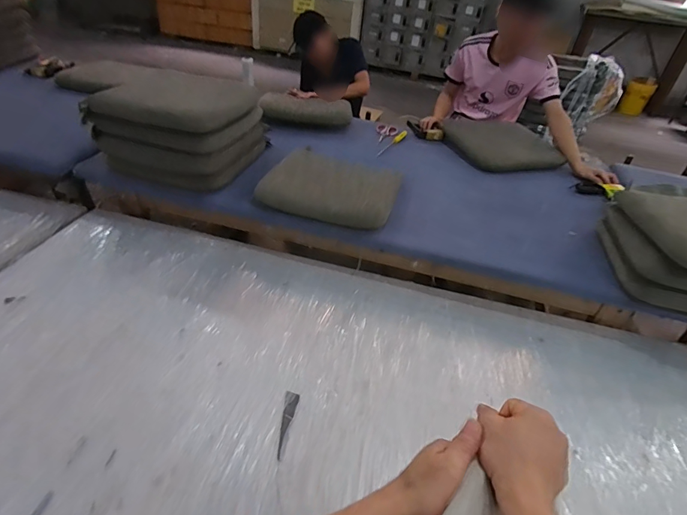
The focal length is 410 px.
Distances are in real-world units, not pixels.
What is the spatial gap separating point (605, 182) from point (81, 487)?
6.337 ft

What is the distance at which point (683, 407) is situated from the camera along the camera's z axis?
1.02 m

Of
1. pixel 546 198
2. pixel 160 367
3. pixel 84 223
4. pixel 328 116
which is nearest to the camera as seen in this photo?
pixel 160 367

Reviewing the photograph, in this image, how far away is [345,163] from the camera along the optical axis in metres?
1.60

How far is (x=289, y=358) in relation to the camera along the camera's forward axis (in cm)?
104.8

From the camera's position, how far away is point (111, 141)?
1372mm

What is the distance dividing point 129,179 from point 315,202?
2.309 ft

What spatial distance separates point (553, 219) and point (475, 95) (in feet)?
3.03

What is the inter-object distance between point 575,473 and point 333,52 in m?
2.32

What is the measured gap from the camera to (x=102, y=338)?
41.12 inches

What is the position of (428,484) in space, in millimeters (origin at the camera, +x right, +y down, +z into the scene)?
(84, 224, 405)

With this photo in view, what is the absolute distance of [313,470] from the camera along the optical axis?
82.7 cm

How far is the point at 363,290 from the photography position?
1283 millimetres

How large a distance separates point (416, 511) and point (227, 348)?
76.6cm

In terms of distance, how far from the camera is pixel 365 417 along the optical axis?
93.6 cm

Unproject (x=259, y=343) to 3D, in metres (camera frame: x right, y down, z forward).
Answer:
(-0.221, 0.226, 1.079)

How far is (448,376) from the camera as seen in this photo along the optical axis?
1.05 meters

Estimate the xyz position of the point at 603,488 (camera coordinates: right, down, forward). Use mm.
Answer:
(540, 479, 851)

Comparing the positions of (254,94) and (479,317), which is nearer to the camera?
(479,317)

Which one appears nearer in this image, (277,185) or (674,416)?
(674,416)

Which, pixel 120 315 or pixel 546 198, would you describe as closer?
pixel 120 315

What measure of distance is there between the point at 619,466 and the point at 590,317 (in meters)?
0.53

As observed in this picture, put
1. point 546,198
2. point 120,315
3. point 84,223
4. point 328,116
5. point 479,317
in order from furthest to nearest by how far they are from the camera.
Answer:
point 328,116
point 546,198
point 84,223
point 479,317
point 120,315
